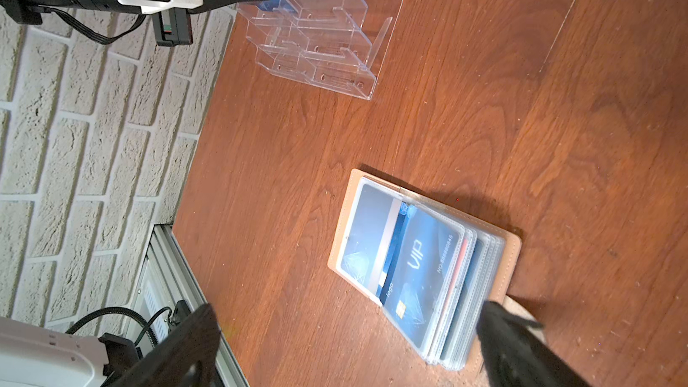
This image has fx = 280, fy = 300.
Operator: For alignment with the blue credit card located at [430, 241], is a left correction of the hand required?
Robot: no
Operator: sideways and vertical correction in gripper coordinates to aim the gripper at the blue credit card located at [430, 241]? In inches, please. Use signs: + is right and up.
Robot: [2.3, -2.4]
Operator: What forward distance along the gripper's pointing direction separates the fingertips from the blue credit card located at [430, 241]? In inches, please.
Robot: 4.2
